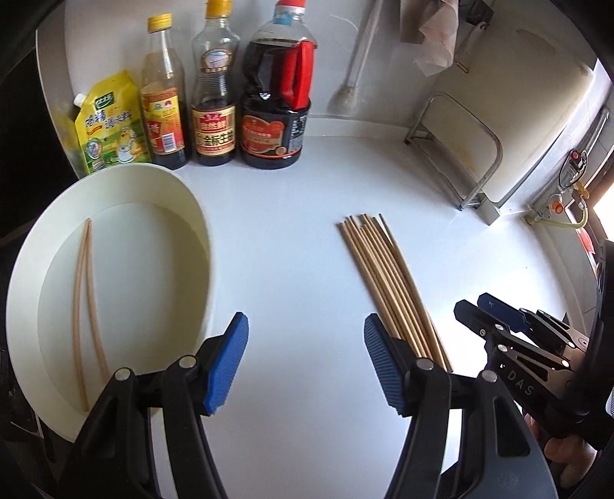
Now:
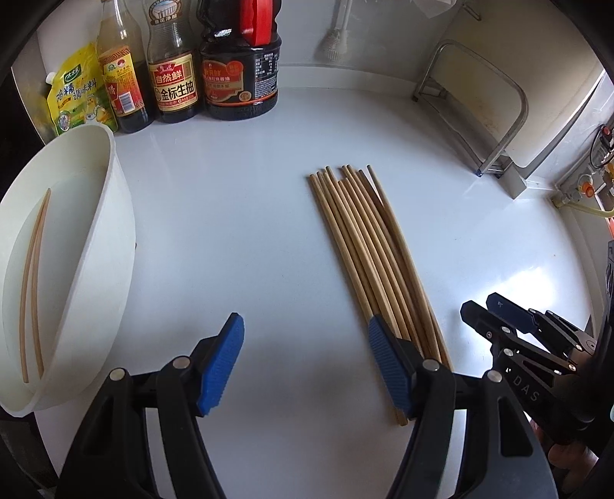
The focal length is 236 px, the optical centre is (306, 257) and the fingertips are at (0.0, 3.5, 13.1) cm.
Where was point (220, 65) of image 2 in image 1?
[264, 123]
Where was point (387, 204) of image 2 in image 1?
[395, 244]
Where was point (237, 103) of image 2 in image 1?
[273, 156]
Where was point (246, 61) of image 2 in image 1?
[287, 122]
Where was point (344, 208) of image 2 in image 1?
[366, 248]
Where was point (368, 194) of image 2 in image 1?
[381, 237]
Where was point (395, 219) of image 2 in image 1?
[401, 255]
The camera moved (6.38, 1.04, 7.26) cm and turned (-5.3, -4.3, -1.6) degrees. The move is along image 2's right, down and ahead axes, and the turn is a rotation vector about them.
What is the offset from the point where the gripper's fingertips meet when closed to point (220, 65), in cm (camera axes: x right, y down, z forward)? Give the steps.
Match in image 1: (264, 123)
Lens distortion: too large to triangulate
Estimated depth ≈ 18.0 cm
Right of the camera ≈ -9.4 cm
Down from the camera ≈ -20.9 cm
From the fingertips = (right, down, depth) - fingertips = (-9.4, -20.9, 18.0) - (0.0, 3.5, 13.1) = (-9.4, -24.4, 4.9) cm
Would closing now pinch that exact spot? no
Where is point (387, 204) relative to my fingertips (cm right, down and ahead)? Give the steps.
Match in image 1: (395, 244)
Lens distortion: too large to triangulate
Estimated depth ≈ 21.1 cm
Right of the camera ≈ 7.6 cm
Down from the camera ≈ -5.1 cm
From the fingertips = (right, down, depth) - fingertips = (7.6, -5.1, 21.1) - (0.0, 3.5, 13.1) = (7.6, -8.6, 8.0) cm
Would closing now pinch that exact spot? no
